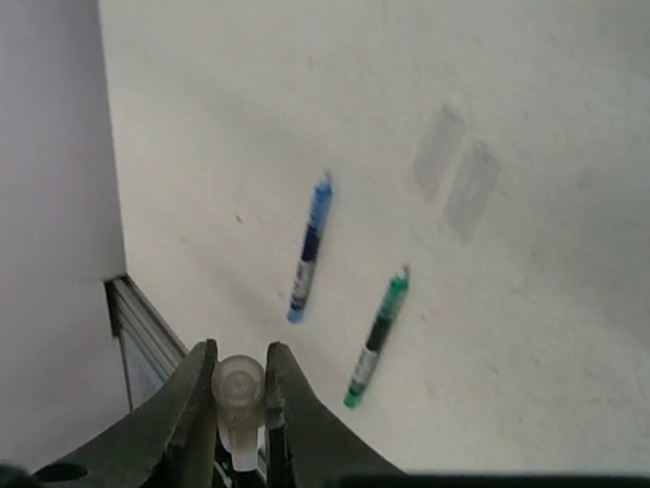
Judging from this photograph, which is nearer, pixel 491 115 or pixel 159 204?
pixel 491 115

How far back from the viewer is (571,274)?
9.93 inches

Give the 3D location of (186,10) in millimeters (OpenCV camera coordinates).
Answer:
(-98, -165, 444)

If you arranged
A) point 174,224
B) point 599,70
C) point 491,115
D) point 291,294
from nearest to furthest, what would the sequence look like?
point 599,70 < point 491,115 < point 291,294 < point 174,224

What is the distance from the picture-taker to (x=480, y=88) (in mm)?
264

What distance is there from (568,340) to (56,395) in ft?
2.49

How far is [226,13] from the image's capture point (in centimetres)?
40.4

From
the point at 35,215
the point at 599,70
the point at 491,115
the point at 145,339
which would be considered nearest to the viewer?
the point at 599,70

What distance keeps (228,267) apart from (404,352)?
20.5cm

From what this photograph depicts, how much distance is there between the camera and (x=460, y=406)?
0.32m

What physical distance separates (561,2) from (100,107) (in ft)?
1.86

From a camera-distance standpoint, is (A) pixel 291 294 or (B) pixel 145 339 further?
(B) pixel 145 339

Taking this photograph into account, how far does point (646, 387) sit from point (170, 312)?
50.5 centimetres

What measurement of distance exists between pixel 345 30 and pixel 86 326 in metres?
0.63

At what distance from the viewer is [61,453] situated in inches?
34.64

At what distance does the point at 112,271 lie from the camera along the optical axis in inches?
31.26

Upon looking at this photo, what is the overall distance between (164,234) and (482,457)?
15.22 inches

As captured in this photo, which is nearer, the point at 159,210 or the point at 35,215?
the point at 159,210

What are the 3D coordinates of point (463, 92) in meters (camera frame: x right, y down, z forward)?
(0.057, -0.063, 0.271)

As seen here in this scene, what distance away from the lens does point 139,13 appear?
20.03 inches

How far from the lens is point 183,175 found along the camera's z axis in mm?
528

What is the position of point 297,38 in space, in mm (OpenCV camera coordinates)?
(-16, -113, 352)

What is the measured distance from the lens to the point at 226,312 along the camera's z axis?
532 millimetres
